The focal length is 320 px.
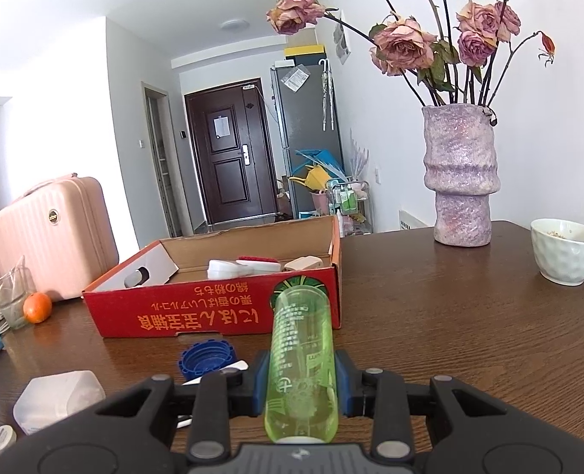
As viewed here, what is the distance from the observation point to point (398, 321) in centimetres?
30.8

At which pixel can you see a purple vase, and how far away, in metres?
[463,175], 0.440 metres

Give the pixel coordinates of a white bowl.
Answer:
(567, 252)

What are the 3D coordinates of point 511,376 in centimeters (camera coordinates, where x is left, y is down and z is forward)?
(-17.9, 10.7, 19.3)

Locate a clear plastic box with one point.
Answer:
(58, 398)

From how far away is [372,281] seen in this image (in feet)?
1.352

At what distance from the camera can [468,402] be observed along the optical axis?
0.068 m

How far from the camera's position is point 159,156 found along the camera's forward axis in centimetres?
355.9

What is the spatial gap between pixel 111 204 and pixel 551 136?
118.85 inches

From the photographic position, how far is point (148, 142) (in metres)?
3.186

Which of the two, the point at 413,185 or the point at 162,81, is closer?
the point at 413,185

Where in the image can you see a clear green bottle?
(303,358)

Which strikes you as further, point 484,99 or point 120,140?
point 120,140

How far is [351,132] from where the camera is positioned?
7.722 feet

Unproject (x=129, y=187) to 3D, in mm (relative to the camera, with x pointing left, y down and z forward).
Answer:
(1503, -499, 2657)

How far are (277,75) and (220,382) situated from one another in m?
3.125

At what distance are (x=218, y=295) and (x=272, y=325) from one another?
0.208ft

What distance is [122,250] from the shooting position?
2692 mm

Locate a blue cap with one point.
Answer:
(205, 360)

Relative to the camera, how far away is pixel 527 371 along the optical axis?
0.191 m

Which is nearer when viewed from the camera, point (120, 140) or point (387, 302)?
point (387, 302)

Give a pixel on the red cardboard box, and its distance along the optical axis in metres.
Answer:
(216,311), 0.321 metres

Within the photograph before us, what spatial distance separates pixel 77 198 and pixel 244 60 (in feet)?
14.854
